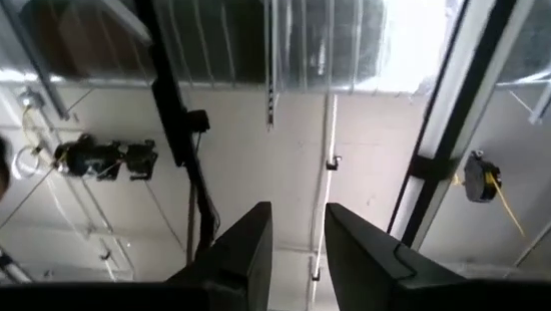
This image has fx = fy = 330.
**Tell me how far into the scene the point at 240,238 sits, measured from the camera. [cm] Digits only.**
7.5

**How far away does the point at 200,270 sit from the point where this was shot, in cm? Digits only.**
6.0

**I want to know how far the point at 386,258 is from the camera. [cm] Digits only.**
6.6

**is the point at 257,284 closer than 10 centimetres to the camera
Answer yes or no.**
Yes

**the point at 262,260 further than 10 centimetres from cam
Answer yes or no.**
No

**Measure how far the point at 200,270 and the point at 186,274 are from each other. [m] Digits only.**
0.003

